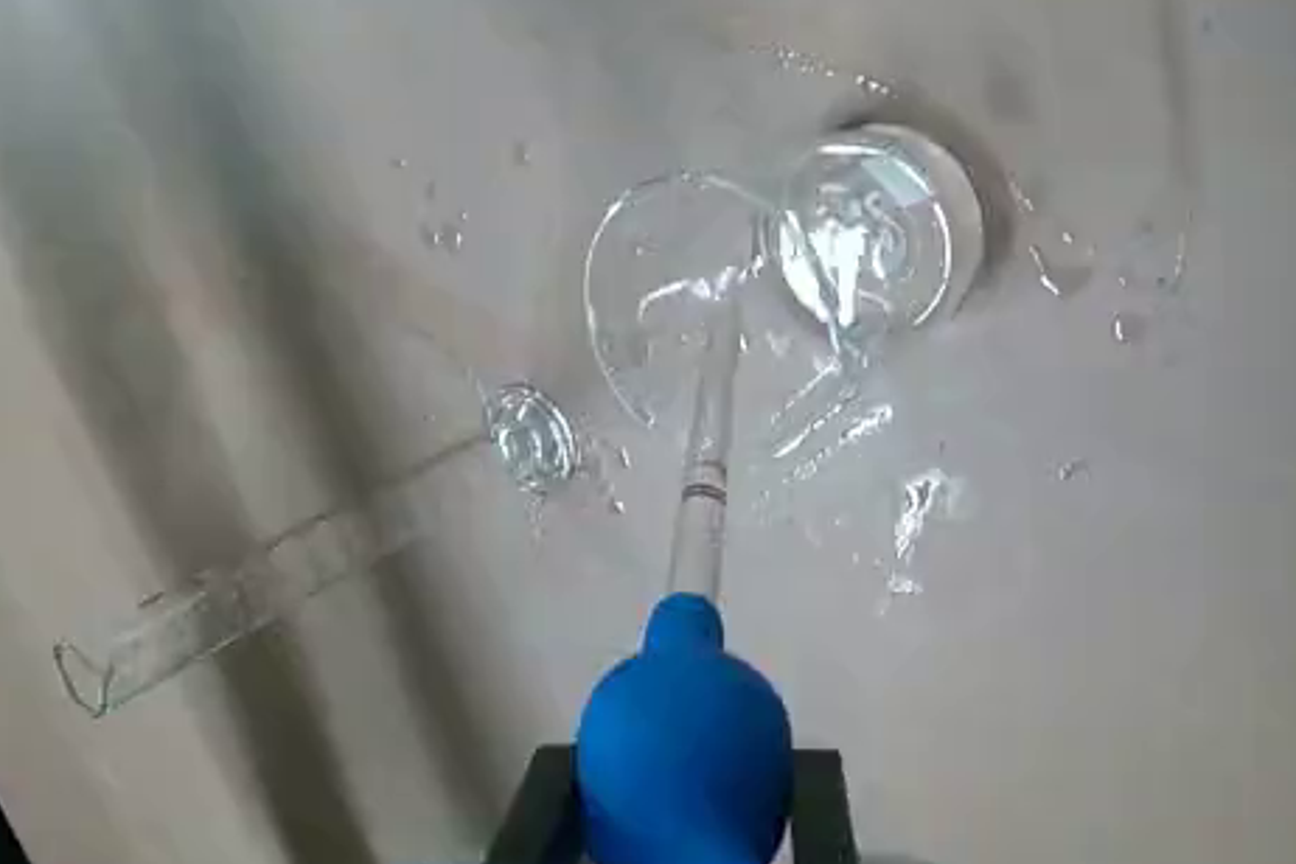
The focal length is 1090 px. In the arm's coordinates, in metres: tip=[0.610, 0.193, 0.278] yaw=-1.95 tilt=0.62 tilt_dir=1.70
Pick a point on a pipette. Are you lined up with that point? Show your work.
Pipette: at (691, 666)
Where the gripper would land if lowered vertically: (1161, 304)
Gap right in the picture ≈ 0.001 m
Gap up in the picture ≈ 0.023 m (measured parallel to the ground, though from here the point appears below the landing spot)
Picture right, in the arm's axes = (cos(yaw), sin(yaw)) = (cos(-1.95), sin(-1.95)) = (-0.370, -0.929)
Picture up, in the arm's axes = (-sin(yaw), cos(yaw)) = (0.929, -0.370)
Move = gap right × picture right + gap up × picture up = 0.001 × (-0.370, -0.929) + 0.023 × (0.929, -0.370) = (0.021, -0.009) m
Goal = tip + move = (0.610, 0.193) + (0.021, -0.009) = (0.631, 0.184) m
Length of the move = √(0.021² + (-0.009)²) = 0.023 m
Lined up (within 0.02 m)? 0.023 ≥ 0.02, so no
